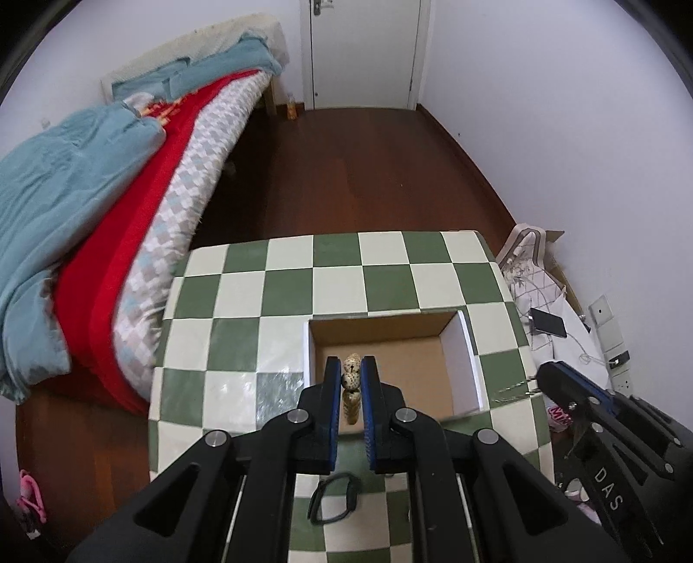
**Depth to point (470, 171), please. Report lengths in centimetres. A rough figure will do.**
about 132 centimeters

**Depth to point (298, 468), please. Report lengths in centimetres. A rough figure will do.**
about 6 centimeters

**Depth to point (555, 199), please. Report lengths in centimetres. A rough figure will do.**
about 73 centimeters

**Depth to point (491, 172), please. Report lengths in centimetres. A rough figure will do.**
about 113 centimeters

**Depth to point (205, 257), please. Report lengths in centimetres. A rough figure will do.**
about 41 centimeters

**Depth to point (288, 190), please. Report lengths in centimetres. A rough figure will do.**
about 119 centimeters

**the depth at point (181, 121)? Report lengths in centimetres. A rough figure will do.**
about 67 centimeters

